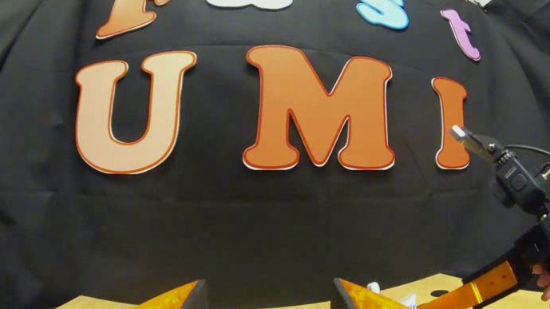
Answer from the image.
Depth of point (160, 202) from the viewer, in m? 0.515 m
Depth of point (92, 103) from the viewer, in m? 0.506 m
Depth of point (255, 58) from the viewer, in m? 0.571 m
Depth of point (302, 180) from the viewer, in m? 0.580 m
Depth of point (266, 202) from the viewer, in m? 0.562 m
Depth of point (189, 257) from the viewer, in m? 0.523 m
